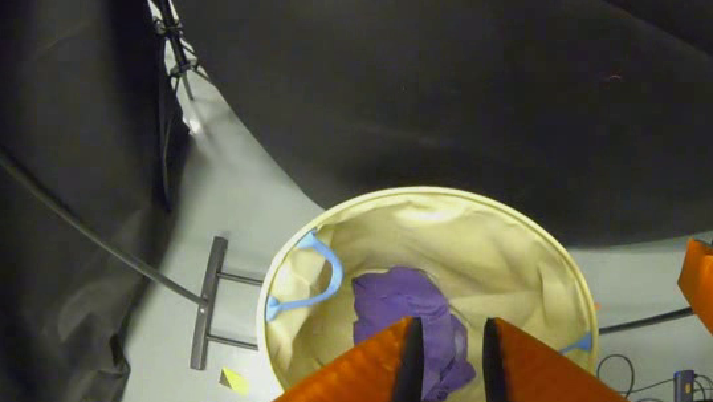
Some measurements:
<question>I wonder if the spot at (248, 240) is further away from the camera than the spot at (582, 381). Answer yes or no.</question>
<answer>Yes.</answer>
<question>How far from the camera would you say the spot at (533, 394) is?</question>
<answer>3.8 inches.</answer>
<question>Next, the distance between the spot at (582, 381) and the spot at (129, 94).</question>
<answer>21.6 inches.</answer>
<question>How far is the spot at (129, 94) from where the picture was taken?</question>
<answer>18.4 inches.</answer>
